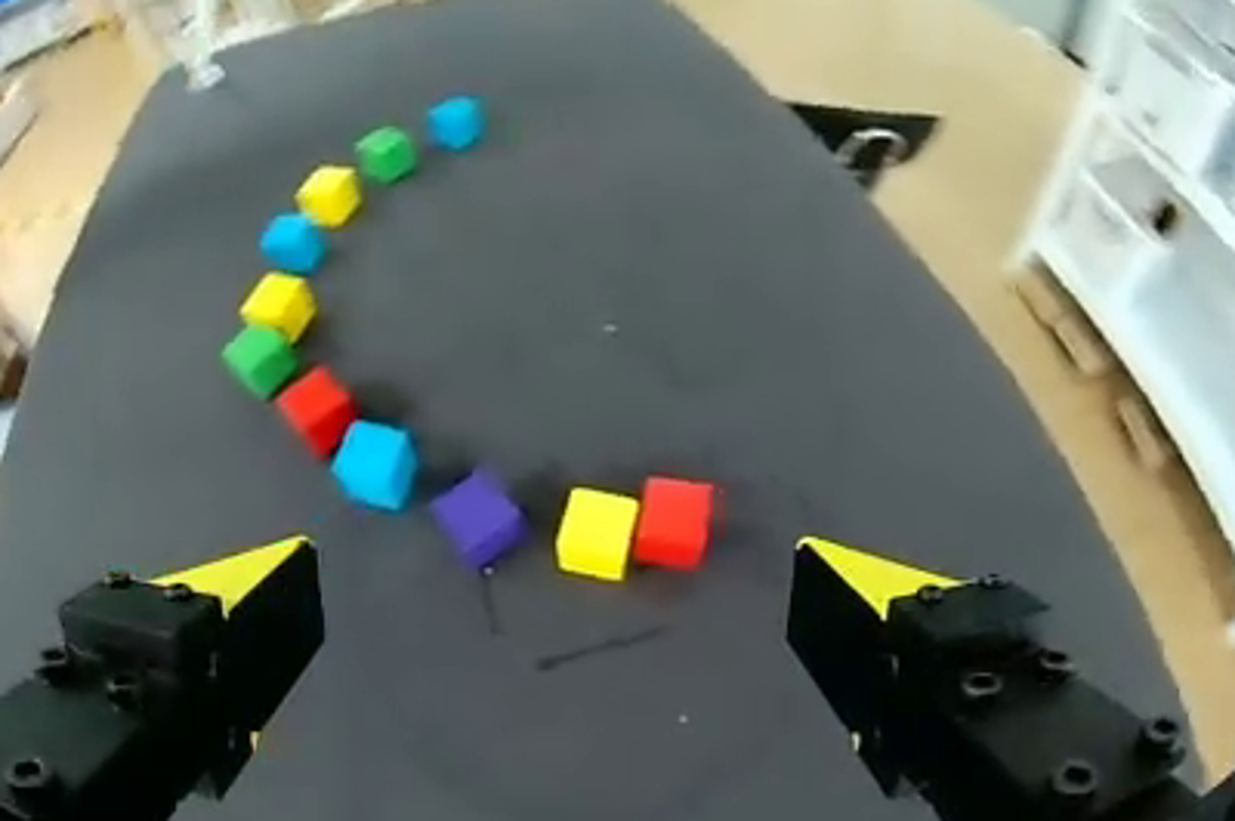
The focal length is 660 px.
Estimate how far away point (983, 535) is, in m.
0.288
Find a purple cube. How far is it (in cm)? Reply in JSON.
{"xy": [480, 513], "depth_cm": 28.1}
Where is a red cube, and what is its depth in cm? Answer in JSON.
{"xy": [671, 529], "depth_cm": 27.4}
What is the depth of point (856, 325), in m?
0.388
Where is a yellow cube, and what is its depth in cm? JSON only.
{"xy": [597, 529], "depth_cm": 27.5}
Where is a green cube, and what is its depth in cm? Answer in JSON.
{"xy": [260, 356], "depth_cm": 34.4}
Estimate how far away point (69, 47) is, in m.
2.983
